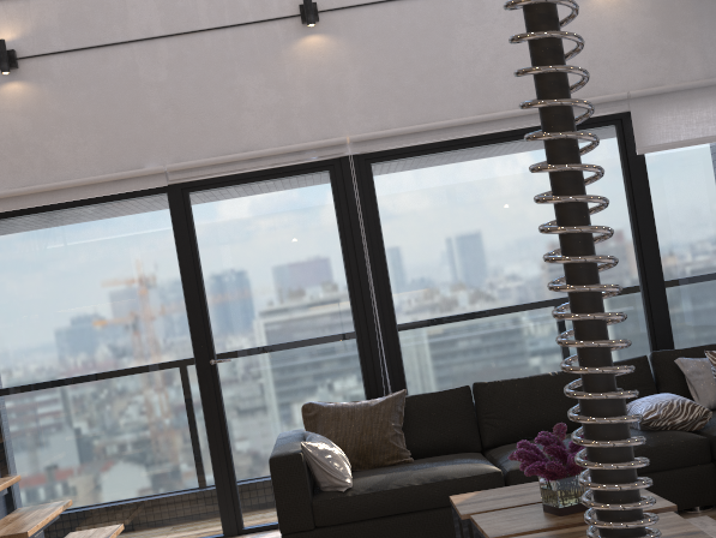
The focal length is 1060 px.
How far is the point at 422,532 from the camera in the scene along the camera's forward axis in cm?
481

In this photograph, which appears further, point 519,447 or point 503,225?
point 503,225

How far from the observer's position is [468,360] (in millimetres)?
6151

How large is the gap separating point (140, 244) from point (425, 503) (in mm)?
2365

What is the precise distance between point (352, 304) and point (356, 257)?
27cm

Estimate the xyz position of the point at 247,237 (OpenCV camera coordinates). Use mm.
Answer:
(-636, -181, 6149)

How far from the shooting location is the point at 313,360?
20.1 ft

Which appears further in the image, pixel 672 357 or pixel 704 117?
pixel 704 117

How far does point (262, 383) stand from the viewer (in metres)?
6.12

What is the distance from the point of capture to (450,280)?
617 centimetres

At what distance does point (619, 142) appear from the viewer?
20.4 feet

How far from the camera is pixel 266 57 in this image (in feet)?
20.0

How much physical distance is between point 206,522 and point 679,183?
3373 millimetres

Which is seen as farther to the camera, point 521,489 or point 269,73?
point 269,73

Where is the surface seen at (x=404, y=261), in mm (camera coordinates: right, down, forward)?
(271, -43, 6166)

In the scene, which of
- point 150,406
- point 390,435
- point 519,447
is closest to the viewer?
point 519,447

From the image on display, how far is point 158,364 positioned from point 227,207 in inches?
38.8

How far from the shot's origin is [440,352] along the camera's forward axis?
6150 millimetres

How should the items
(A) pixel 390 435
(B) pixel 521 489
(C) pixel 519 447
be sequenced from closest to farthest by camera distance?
(C) pixel 519 447
(B) pixel 521 489
(A) pixel 390 435

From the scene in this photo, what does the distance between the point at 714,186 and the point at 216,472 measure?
333 cm

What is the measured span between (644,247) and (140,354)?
2.97 meters

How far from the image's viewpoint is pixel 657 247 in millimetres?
6185

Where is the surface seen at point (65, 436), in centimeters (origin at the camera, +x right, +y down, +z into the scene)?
(-168, 96, 606)
